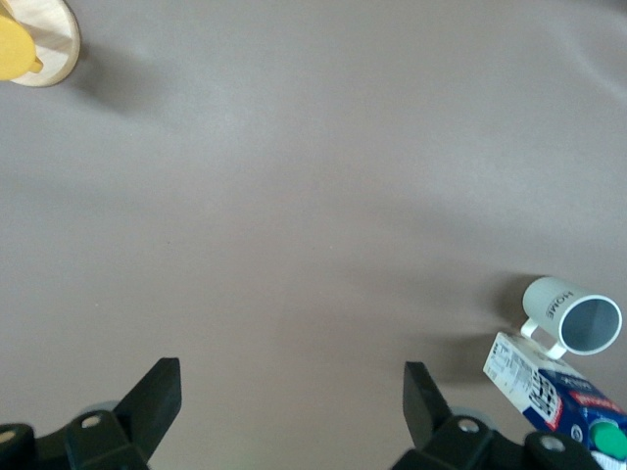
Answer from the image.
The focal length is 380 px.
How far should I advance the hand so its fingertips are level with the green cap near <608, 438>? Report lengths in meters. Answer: 0.231
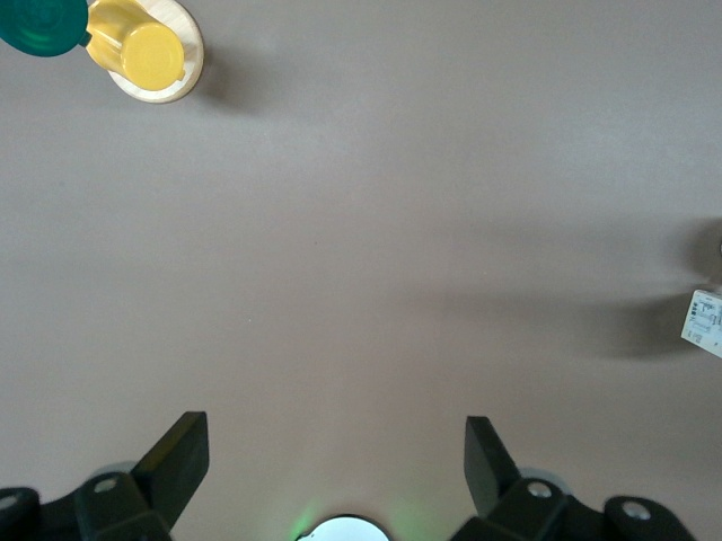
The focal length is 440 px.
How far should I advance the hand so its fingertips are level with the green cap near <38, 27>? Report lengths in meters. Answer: 0.166
